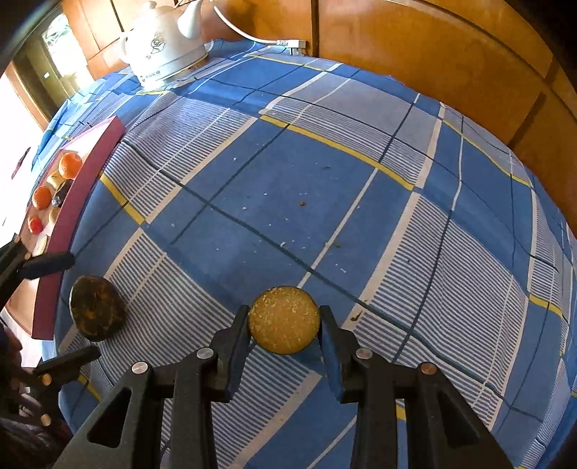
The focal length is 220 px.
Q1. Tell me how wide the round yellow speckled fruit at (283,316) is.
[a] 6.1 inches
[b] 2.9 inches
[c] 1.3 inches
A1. [c] 1.3 inches

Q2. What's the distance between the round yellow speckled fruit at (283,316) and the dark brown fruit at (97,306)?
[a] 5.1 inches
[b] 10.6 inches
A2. [a] 5.1 inches

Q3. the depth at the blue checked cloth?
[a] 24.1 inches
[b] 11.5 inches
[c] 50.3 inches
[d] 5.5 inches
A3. [d] 5.5 inches

